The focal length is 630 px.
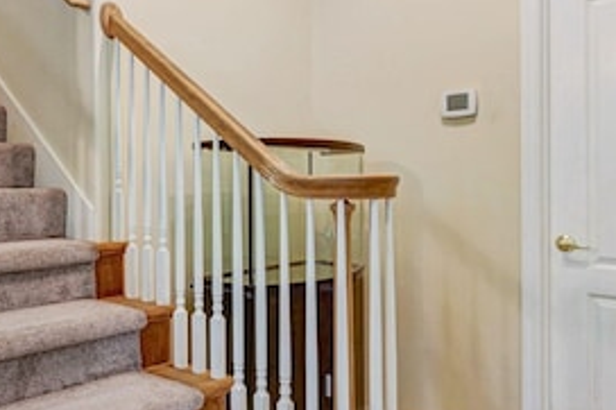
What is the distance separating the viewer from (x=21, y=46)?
8.59ft

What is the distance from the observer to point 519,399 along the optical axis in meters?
2.70

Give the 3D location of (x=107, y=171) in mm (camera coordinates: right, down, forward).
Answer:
(-758, -128, 2279)

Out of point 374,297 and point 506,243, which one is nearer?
point 374,297

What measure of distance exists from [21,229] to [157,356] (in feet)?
2.50

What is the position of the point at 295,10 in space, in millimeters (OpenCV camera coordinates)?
(-82, -964, 3149)

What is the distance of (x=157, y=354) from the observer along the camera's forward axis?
79.4 inches

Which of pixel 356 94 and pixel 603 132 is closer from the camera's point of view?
pixel 603 132

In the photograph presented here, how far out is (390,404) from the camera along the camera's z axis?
5.62ft

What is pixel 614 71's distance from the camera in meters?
2.56

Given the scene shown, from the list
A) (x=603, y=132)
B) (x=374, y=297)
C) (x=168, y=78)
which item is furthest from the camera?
(x=603, y=132)

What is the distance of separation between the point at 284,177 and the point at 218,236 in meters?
0.38

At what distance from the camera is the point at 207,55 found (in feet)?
8.86

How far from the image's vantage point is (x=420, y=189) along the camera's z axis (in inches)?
115

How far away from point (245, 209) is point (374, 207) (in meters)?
1.16

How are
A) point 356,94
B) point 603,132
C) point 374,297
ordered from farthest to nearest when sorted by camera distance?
point 356,94 > point 603,132 > point 374,297

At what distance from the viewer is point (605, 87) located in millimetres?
2572

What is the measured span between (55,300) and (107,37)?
96cm

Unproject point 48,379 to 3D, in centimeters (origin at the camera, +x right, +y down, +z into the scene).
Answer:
(-75, 50, 172)

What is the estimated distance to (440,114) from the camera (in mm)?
2842

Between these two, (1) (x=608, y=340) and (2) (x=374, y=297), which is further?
(1) (x=608, y=340)

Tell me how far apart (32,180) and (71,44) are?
2.10 ft

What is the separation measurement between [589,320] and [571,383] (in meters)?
0.26
